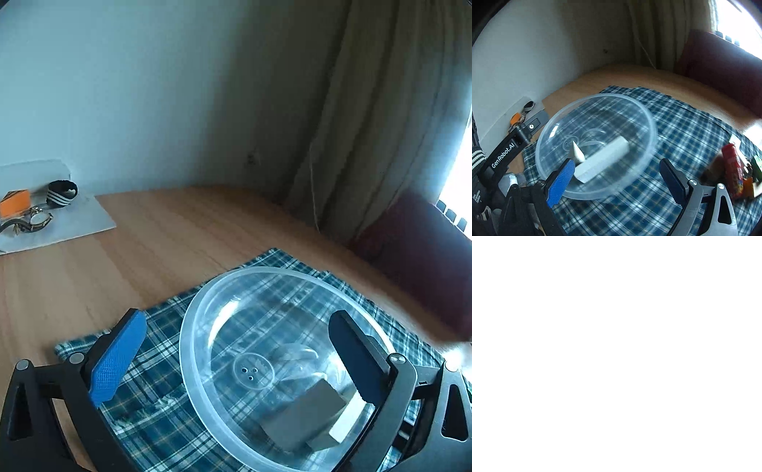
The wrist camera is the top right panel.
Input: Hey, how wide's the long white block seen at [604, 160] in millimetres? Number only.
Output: 30
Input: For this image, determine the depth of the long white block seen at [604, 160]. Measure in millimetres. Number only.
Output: 157
